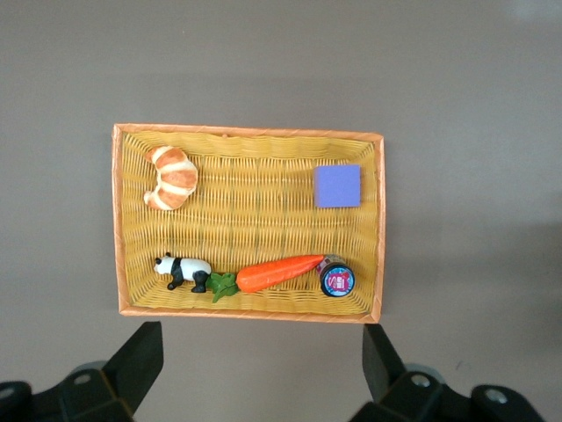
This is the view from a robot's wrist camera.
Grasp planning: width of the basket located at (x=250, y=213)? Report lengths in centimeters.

27.8cm

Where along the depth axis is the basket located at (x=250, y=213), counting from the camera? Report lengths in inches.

22.0in

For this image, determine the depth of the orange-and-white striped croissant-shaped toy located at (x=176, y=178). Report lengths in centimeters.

50.2cm

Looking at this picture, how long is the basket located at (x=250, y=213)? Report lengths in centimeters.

39.7cm

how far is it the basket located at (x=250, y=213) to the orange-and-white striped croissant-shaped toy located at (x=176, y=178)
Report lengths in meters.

0.129m

